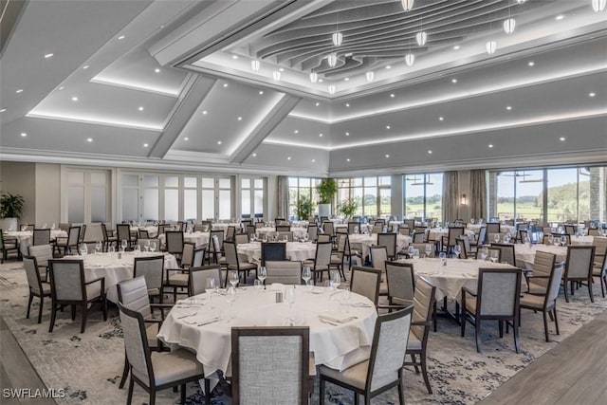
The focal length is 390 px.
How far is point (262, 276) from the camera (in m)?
4.04
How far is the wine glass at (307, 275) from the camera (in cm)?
414.5
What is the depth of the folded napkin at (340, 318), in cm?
306.6
